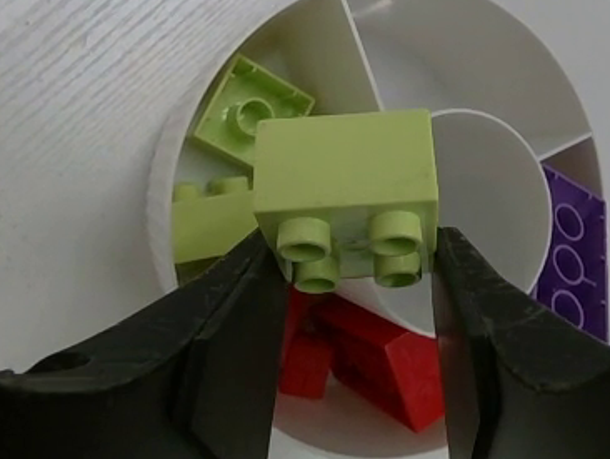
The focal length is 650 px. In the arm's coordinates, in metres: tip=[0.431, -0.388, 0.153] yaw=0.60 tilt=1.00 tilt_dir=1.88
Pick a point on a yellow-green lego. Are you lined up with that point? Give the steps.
Yellow-green lego: pixel (347, 182)
Going straight down, the gripper lands at: (357, 238)
Gap right in the image: about -0.014 m
Gap up in the image: about 0.012 m
Image right, in the arm's axes = (cos(yaw), sin(yaw)) = (cos(0.60), sin(0.60)) = (0.825, 0.565)
Image up, in the arm's axes = (-sin(yaw), cos(yaw)) = (-0.565, 0.825)
Move = gap right * image right + gap up * image up = -0.014 * (0.825, 0.565) + 0.012 * (-0.565, 0.825) = (-0.018, 0.002) m
New position = tip + move = (0.431, -0.388) + (-0.018, 0.002) = (0.413, -0.386) m
Length of the move = sqrt((-0.018)^2 + 0.002^2) = 0.018 m
Lined up (within 0.02 m)? 0.018 < 0.02, so yes
